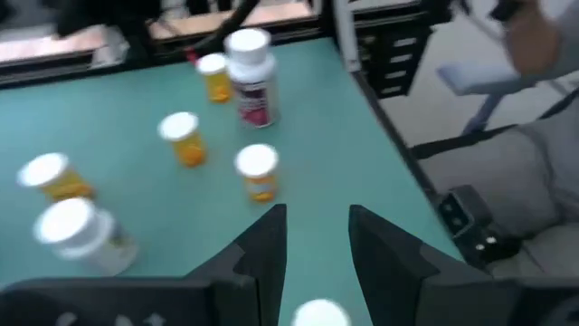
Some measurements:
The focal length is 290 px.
| the white cap at (177, 126) grip opening | 1.9 in. |
| the white bottle at (251, 60) real width | 2.3 in. |
| max dimension of the white bottle at (251, 60) | 5.1 in. |
| width across the magenta label at (251, 91) | 1.6 in. |
